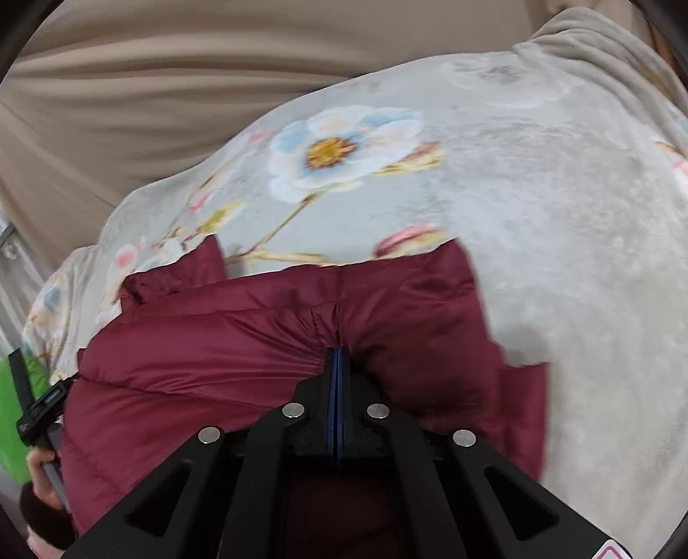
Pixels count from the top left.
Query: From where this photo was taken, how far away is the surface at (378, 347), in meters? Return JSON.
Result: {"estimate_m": 0.124}
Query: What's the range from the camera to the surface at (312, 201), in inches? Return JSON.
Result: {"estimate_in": 9.3}
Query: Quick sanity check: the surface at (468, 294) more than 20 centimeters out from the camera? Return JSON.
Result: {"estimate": false}
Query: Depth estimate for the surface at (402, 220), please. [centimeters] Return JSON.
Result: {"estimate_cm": 18.8}
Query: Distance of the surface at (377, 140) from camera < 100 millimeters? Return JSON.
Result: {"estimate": false}
